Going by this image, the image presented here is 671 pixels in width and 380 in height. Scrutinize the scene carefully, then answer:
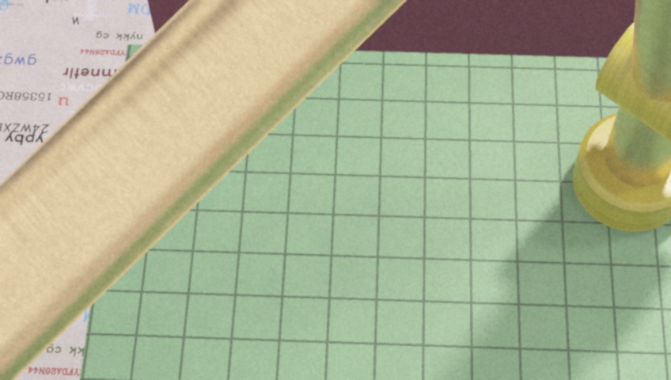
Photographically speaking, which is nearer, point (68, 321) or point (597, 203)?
point (68, 321)

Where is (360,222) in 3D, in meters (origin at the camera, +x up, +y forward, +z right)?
(-0.020, 0.831, 0.016)

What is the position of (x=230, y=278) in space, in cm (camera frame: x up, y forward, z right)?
(-5.5, 81.3, -6.5)

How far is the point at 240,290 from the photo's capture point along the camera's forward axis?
80.9 centimetres

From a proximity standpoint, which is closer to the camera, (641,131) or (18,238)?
(18,238)

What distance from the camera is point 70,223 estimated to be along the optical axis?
0.351 meters

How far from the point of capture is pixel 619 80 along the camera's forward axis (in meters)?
0.723

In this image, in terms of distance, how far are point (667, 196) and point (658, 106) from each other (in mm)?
101

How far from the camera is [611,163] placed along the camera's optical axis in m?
0.800

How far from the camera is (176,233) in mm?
829

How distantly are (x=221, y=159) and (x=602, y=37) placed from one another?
738 millimetres

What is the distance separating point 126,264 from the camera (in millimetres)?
366

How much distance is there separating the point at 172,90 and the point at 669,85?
15.85 inches

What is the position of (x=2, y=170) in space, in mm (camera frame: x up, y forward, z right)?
(25, 1676, -427)

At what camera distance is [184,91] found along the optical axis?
35.1cm

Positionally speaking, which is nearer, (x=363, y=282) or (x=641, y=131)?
(x=641, y=131)

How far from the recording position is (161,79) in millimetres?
352

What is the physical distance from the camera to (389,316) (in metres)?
0.800

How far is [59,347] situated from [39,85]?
378mm

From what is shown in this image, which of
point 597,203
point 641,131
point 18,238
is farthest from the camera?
point 597,203

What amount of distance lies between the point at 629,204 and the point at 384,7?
0.469 metres

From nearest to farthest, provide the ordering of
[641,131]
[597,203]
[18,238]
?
[18,238] → [641,131] → [597,203]

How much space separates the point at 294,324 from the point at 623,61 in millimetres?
251
